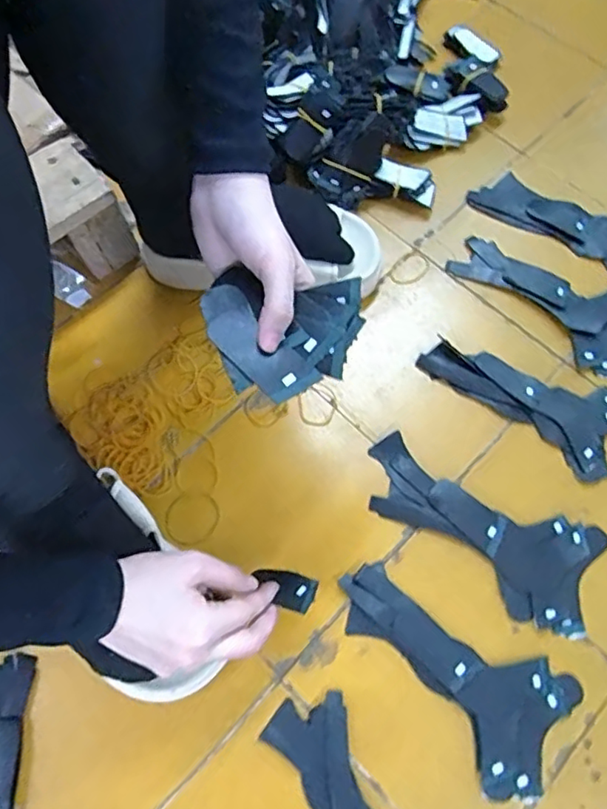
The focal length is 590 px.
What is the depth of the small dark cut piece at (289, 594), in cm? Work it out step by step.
Endpoints: (252, 574), (316, 593)
Actual size ~ 5.2 cm
Size in pixels = sqrt((316 - 252)**2 + (593 - 574)**2) = 67 px
Distance from the camera = focal length * actual size / size in pixels = 590 * 5.2 / 67 = 45.8 cm
